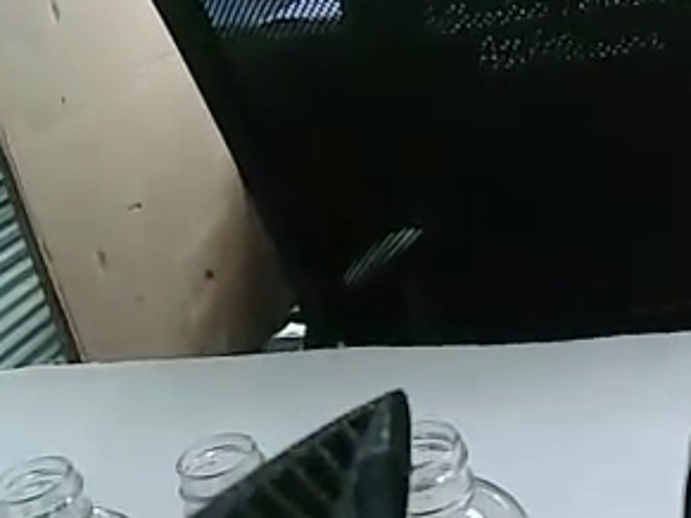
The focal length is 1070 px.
Distance, the spot at (x=582, y=229) to the spot at (x=15, y=93) in millimetres? Digits only.

646

Give me the range from the camera to the spot at (x=416, y=77). I need it in millimetres. Digits only.

601

Estimate how far the spot at (x=416, y=77) lies from the spot at (x=680, y=241) in the physical scene. I need it in millimetres. Digits only.

181

depth of the spot at (x=611, y=98)
I need it in millimetres. Digits only.

571

Depth of the spot at (x=15, y=93) from the viewer in millimetres? Digits only.

1069

